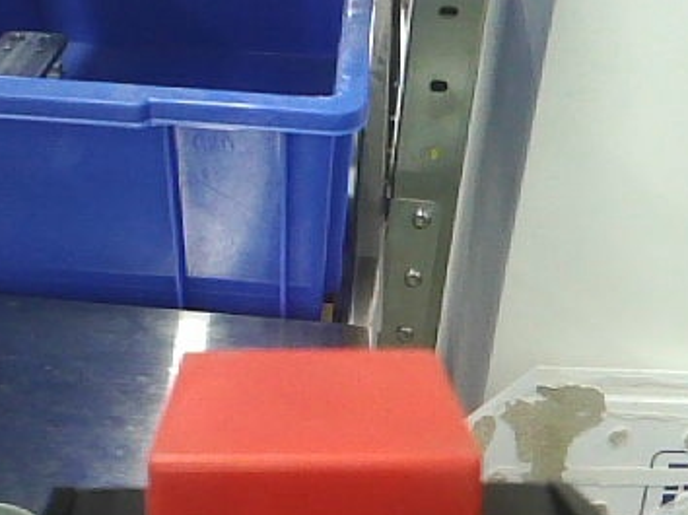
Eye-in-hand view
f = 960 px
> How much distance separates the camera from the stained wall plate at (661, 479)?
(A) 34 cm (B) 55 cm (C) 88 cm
C
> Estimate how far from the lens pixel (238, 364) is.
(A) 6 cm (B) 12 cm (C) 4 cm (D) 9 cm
B
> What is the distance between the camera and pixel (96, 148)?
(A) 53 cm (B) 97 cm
A
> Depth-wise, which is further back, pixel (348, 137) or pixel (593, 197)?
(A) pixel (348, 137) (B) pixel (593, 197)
B
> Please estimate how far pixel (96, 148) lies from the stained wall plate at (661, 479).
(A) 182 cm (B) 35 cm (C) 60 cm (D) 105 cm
C
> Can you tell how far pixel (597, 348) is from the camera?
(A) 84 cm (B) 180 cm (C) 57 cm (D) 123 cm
A
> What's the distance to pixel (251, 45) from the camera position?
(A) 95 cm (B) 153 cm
A
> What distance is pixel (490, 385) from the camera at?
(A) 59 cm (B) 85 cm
B
